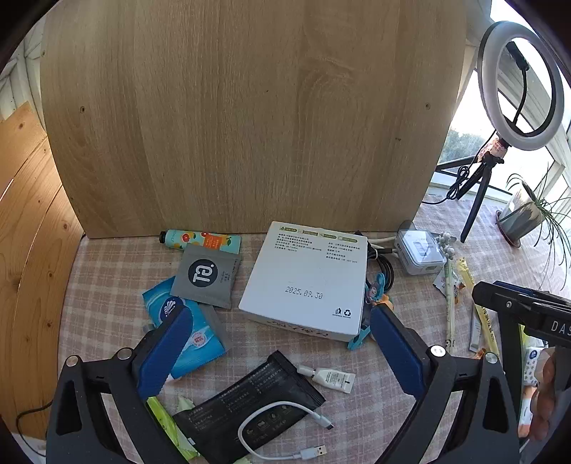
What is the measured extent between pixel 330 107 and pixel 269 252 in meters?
0.178

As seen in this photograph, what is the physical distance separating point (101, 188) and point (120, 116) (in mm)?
100

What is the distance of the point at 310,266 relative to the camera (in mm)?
249

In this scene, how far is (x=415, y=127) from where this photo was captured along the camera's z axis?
0.695 ft

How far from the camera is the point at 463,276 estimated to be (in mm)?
293

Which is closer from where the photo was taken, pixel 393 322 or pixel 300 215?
pixel 393 322

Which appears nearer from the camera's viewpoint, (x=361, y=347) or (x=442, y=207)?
(x=361, y=347)

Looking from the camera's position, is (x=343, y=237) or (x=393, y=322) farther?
(x=343, y=237)

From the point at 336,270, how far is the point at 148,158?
0.823ft

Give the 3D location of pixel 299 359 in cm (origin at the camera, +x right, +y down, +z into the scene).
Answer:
(1.9, 13.0, 21.9)

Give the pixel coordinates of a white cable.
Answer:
[242,426]

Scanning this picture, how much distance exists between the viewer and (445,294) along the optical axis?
10.85 inches

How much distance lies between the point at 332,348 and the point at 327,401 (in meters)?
0.065

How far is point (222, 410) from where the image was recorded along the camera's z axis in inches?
6.62

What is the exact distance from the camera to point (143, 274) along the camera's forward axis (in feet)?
0.832

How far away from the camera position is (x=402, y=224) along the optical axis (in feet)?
1.066

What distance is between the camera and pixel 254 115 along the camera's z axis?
195mm

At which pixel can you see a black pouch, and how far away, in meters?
(250,400), 0.178 meters

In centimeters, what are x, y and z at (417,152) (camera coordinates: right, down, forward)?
(18.5, -12.3, 24.1)
